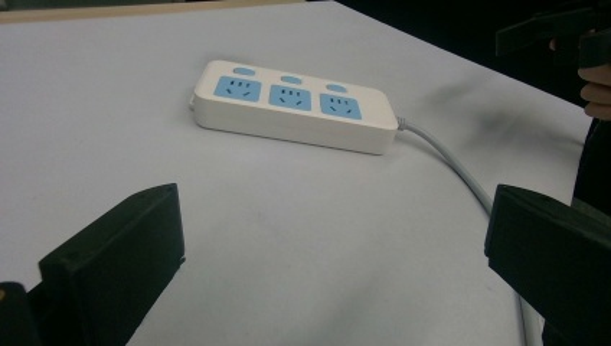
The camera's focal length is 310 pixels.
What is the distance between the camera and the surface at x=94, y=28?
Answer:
344 millimeters.
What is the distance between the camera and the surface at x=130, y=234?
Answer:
67 millimeters.
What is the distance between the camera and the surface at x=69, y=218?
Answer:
174 millimeters.
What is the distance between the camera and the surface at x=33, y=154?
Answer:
201 millimeters.
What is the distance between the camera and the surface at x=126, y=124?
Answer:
239 millimeters.
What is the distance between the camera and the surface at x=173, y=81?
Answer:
298 millimeters.
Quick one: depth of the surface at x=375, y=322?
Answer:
163 millimeters.
